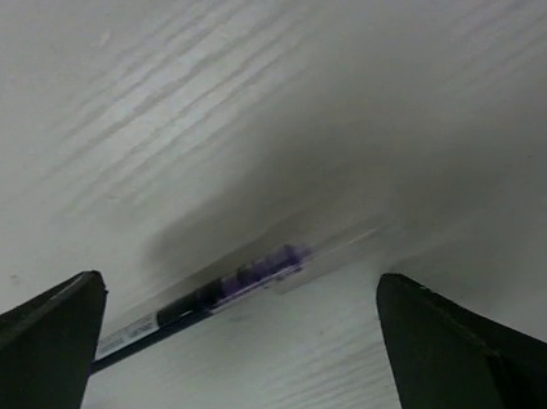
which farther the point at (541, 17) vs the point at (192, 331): The point at (192, 331).
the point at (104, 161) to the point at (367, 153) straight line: 3.1 inches.
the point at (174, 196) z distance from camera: 6.1 inches.
